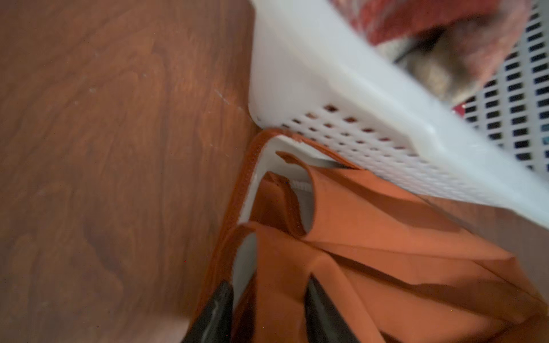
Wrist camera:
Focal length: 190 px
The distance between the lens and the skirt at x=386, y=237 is 125 mm.
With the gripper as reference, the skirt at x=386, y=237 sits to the right.
